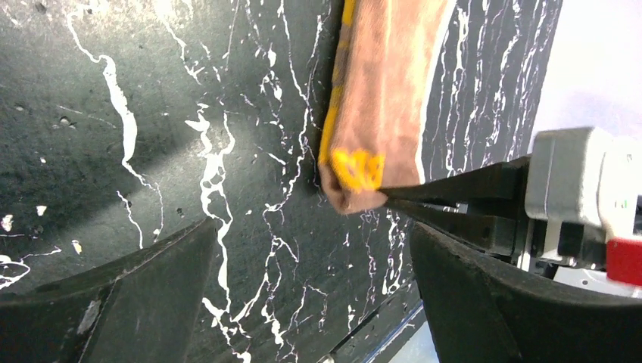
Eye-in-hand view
Depth to the towel at x=386, y=98, please.

about 0.270 m

What's the depth of the point at x=327, y=334 in this frame?

about 0.343 m

Which sits further from the lens, the point at x=456, y=266 or the point at x=384, y=257?

the point at x=384, y=257

